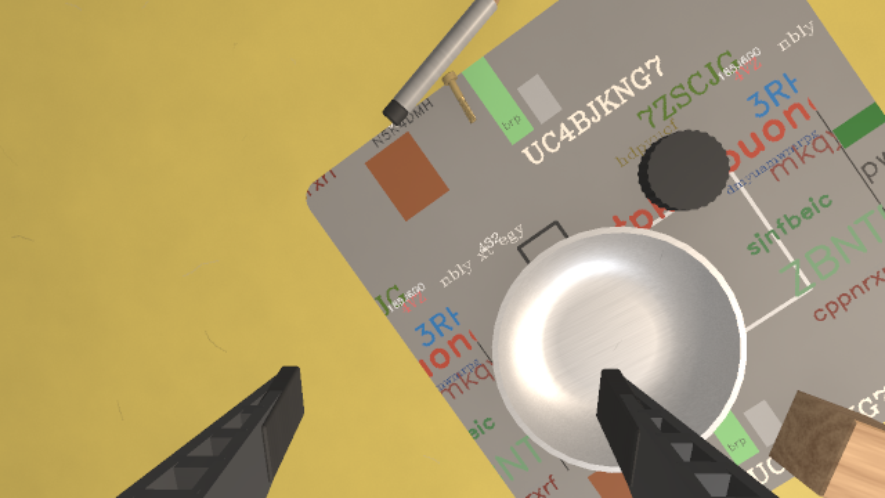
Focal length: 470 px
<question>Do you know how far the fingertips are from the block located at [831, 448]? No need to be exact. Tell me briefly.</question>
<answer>Around 20 centimetres to the block located at [831, 448].</answer>
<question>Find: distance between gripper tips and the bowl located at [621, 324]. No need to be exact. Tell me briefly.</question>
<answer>Roughly 15 centimetres.</answer>
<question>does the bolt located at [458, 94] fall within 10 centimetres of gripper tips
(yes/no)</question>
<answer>No</answer>
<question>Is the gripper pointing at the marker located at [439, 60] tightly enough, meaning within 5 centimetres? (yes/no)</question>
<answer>No</answer>
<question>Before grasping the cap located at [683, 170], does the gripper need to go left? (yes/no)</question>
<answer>No</answer>
